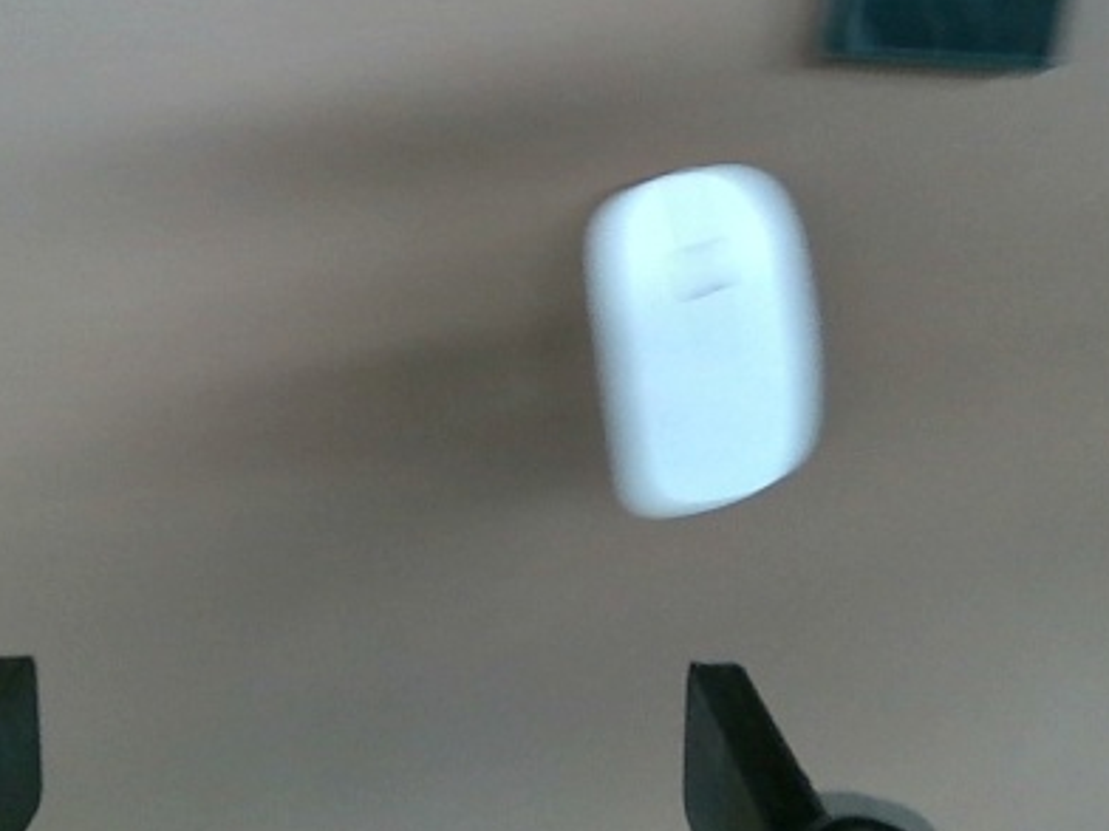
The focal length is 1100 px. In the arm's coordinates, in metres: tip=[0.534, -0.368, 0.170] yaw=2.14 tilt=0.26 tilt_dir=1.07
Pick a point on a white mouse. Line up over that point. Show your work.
White mouse: at (697, 252)
Going straight down, the gripper lands at: (323, 296)
Offset right in the image ~ 0.108 m
Offset up in the image ~ 0.015 m
Image right, in the arm's axes = (cos(yaw), sin(yaw)) = (cos(2.14), sin(2.14)) = (-0.539, 0.842)
Image up, in the arm's axes = (-sin(yaw), cos(yaw)) = (-0.842, -0.539)
Move = offset right * image right + offset up * image up = 0.108 * (-0.539, 0.842) + 0.015 * (-0.842, -0.539) = (-0.071, 0.083) m
Target = tip + move = (0.534, -0.368) + (-0.071, 0.083) = (0.463, -0.285) m
Length of the move = sqrt((-0.071)**2 + 0.083**2) = 0.109 m
Lined up before the move (within 0.02 m)? 0.109 >= 0.02, so no
